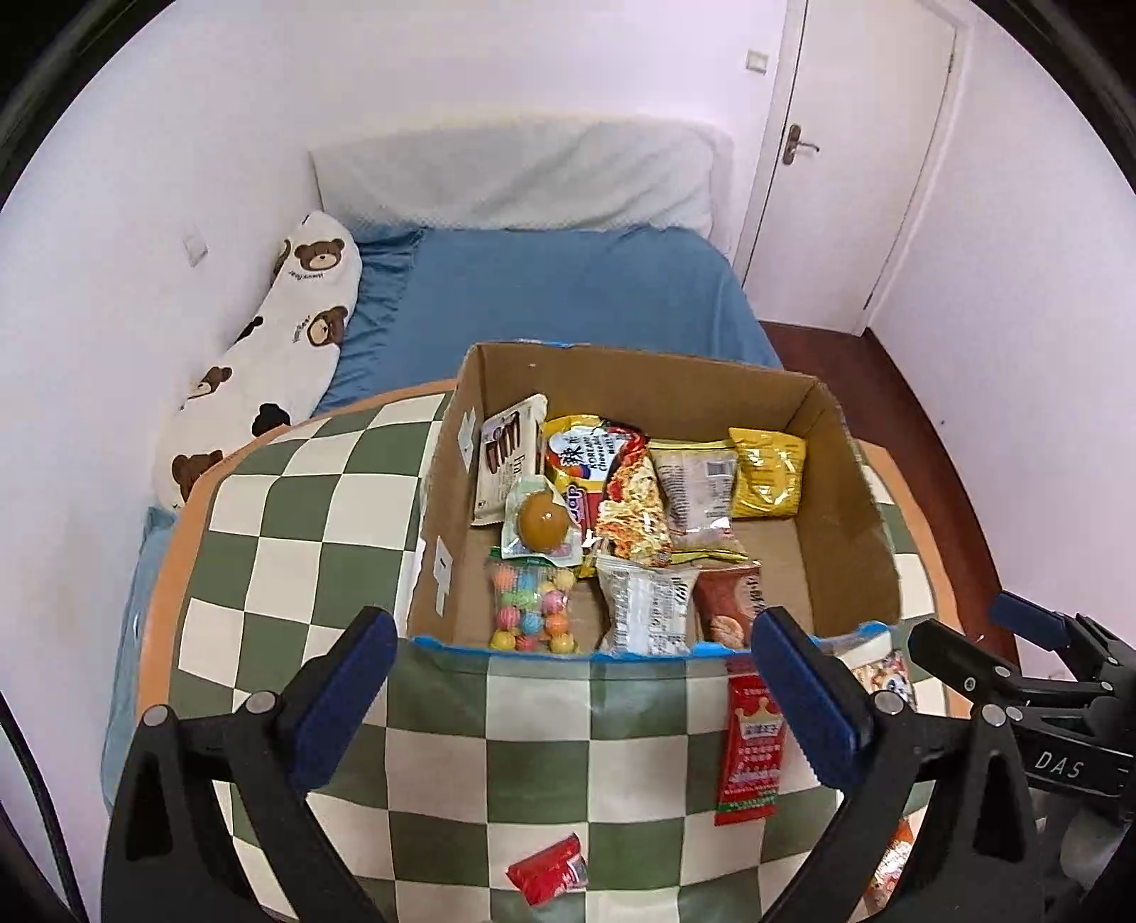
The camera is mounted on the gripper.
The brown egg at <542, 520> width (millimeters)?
38 mm
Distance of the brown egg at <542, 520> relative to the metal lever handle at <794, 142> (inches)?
70.0 in
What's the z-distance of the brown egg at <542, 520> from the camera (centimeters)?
31.4 cm
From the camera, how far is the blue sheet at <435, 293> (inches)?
45.0 in
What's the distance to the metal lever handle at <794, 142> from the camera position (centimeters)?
113.2 cm
